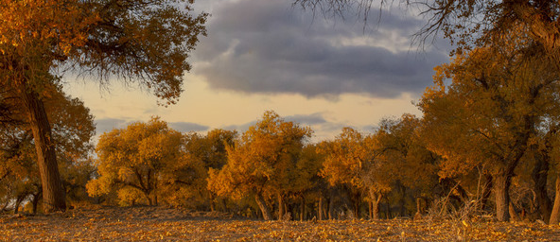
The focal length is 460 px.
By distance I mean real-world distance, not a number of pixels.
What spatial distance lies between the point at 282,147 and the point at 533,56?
1977 centimetres

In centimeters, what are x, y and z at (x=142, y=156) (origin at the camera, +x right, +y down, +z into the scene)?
(-1125, 290, 3677)

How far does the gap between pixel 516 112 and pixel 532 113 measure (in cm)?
91

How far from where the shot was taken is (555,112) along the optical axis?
20.8 m

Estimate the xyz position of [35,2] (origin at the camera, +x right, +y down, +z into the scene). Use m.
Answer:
(-5.22, -2.53, 9.37)

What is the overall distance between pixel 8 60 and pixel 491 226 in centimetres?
1305

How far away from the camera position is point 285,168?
106ft

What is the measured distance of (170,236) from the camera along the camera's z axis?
8.48 meters

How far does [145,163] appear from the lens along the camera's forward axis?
1490 inches

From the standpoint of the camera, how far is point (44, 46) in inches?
434

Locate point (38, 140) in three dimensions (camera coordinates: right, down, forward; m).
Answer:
(-8.16, 0.66, 14.92)

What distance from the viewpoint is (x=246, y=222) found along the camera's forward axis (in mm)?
12352

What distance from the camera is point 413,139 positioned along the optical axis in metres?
29.8

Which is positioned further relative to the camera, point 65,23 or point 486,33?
point 486,33

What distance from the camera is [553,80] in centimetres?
2112

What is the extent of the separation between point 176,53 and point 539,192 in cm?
1994

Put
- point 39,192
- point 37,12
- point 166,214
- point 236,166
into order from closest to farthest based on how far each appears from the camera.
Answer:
point 37,12, point 166,214, point 236,166, point 39,192

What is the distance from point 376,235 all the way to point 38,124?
1215cm

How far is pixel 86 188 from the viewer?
41.3m

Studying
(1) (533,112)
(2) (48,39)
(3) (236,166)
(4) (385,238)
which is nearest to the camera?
(4) (385,238)

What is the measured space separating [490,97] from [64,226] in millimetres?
18832

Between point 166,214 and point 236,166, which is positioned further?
point 236,166
